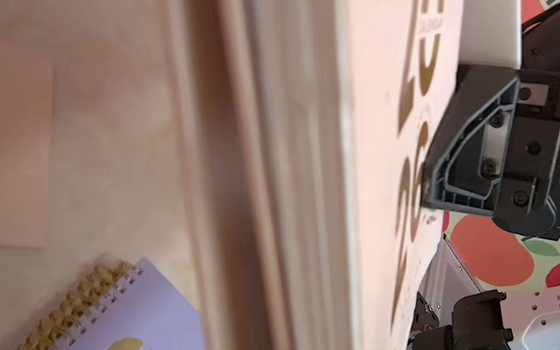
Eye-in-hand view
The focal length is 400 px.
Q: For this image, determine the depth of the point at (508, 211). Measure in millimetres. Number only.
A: 172
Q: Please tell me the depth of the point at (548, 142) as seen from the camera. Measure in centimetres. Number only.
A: 16.9
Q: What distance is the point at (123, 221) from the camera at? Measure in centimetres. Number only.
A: 34.8
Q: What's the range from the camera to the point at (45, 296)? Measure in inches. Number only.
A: 11.5
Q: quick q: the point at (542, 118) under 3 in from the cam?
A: No
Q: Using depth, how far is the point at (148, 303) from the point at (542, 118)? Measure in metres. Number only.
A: 0.273
